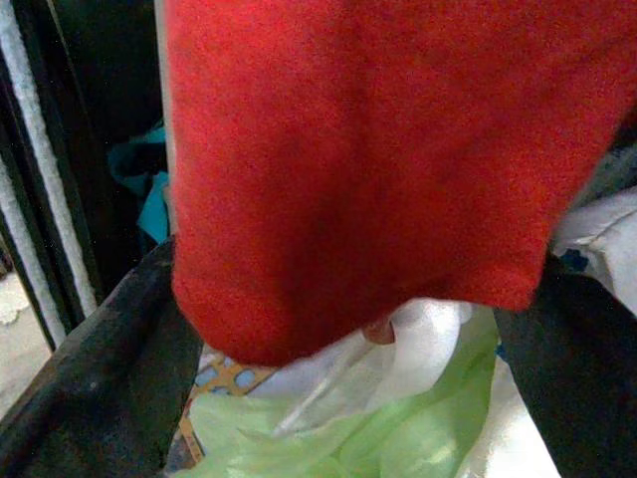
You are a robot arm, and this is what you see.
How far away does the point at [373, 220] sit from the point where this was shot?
0.063 m
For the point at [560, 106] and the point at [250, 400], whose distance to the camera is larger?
The point at [250, 400]
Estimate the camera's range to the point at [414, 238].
0.065 m
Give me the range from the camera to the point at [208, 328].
0.061 m
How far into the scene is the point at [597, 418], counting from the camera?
0.063 m
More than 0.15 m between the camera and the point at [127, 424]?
No
